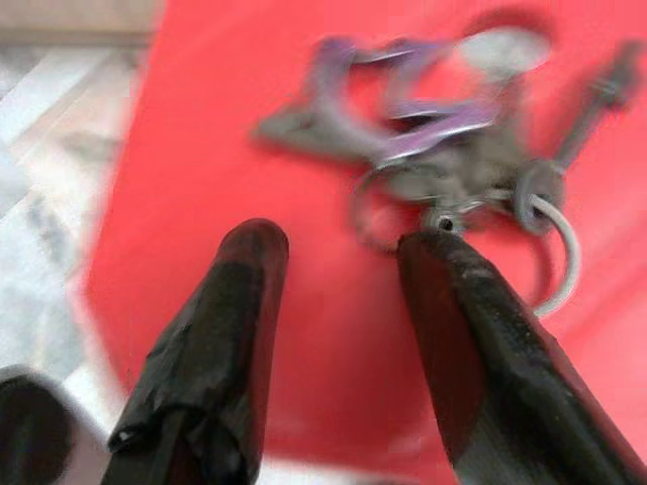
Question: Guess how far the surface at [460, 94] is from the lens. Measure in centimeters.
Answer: roughly 11.9 centimeters

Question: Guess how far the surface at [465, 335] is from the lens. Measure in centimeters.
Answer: roughly 6.2 centimeters

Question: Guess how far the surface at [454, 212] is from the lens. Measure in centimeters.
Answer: roughly 10.1 centimeters

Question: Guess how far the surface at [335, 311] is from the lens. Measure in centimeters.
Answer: roughly 10.5 centimeters

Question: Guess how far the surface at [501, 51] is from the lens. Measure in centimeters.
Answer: roughly 12.6 centimeters

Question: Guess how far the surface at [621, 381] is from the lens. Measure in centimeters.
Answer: roughly 8.9 centimeters

